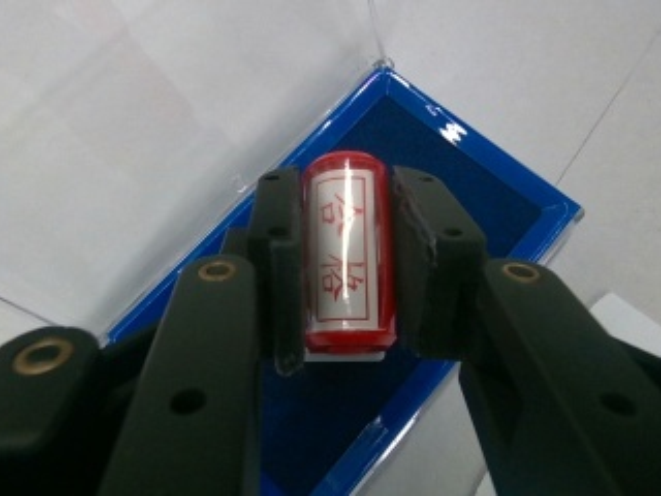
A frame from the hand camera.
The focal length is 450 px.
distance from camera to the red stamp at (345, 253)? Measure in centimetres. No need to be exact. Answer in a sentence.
In camera coordinates, the red stamp at (345, 253) has a depth of 10 cm.

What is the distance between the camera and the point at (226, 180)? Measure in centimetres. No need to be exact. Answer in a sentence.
In camera coordinates, the point at (226, 180) has a depth of 17 cm.

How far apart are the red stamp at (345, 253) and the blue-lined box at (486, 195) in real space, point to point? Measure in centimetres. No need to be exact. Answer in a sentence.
The red stamp at (345, 253) and the blue-lined box at (486, 195) sit about 7 cm from each other.

